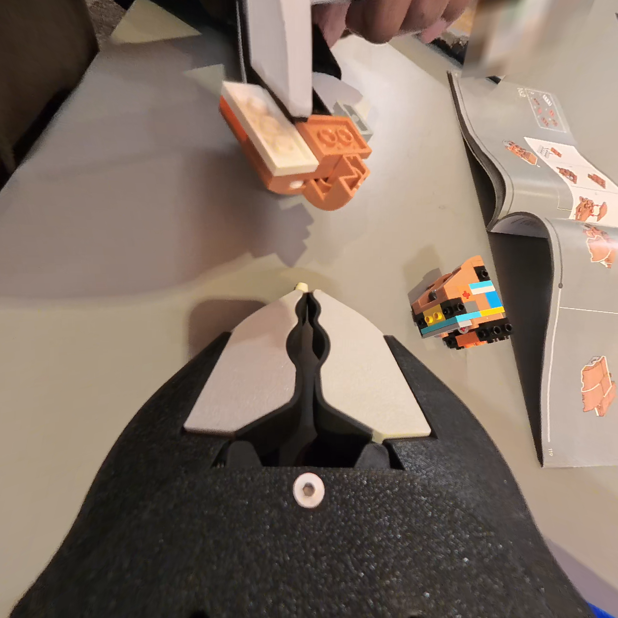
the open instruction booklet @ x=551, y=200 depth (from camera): 7.9 in
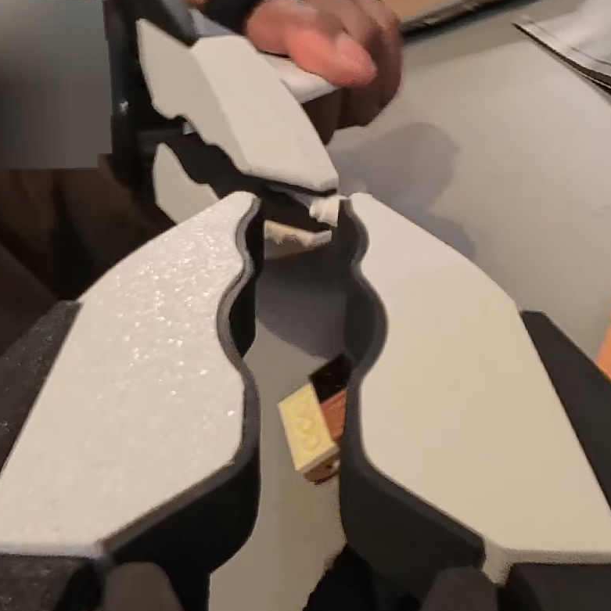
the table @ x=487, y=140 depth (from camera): 11.5 in
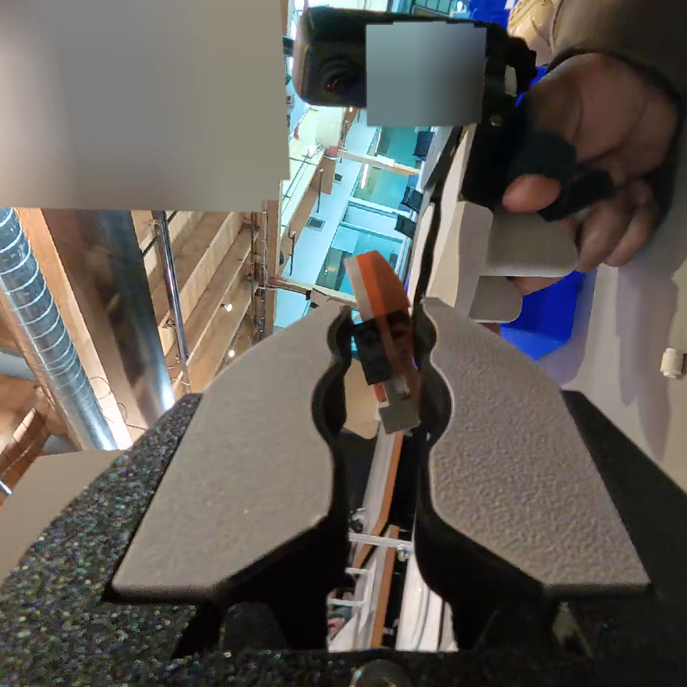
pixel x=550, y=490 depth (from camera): 2.9 in
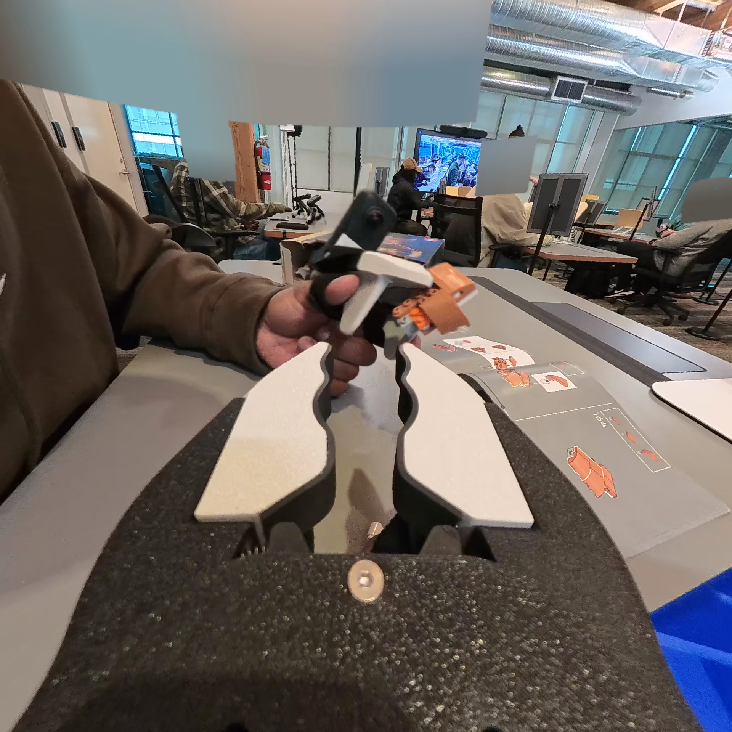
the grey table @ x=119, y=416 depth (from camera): 9.7 in
